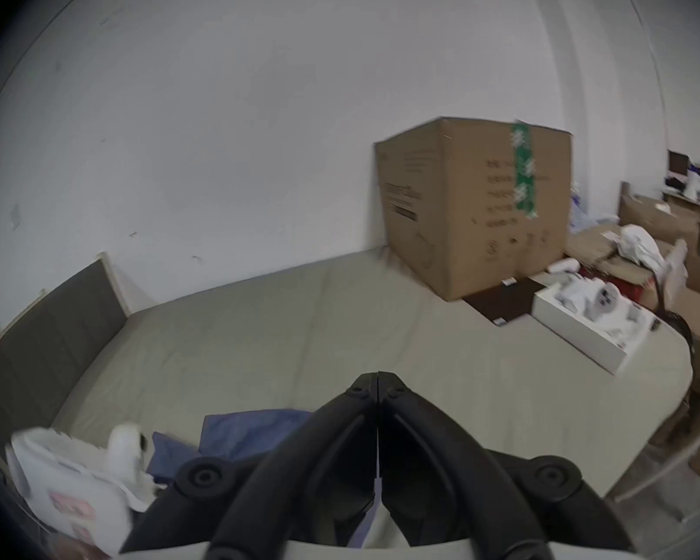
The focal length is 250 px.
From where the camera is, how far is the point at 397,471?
0.250 feet

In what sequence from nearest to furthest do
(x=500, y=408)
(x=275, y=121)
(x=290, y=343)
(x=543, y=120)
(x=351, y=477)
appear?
(x=351, y=477) < (x=500, y=408) < (x=290, y=343) < (x=275, y=121) < (x=543, y=120)

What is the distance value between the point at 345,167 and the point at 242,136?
1.614 feet

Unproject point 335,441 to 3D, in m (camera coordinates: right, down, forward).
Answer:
(-0.006, 0.049, 0.065)

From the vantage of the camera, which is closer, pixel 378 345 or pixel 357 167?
pixel 378 345

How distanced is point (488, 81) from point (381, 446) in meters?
1.602

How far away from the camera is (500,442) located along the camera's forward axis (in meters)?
0.280

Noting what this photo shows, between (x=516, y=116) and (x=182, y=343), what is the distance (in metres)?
1.958

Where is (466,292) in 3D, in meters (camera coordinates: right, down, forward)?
(0.338, 0.036, 0.667)

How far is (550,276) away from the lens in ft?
2.129

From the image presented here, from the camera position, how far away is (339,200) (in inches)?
43.46

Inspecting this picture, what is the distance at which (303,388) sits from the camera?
47.8 cm

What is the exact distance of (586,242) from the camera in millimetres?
689

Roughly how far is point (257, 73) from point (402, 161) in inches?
30.74

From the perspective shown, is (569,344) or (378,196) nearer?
(569,344)

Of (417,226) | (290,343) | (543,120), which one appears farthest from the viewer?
(543,120)

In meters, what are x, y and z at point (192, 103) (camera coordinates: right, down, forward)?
(-0.735, -0.777, 0.788)

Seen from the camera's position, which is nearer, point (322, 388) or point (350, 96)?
point (322, 388)

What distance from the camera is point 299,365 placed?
1.792ft

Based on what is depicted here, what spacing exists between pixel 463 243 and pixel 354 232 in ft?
2.122

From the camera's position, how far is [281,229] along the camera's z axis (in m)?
1.106

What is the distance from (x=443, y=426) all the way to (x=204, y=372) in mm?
683

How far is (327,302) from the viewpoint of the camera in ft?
2.621
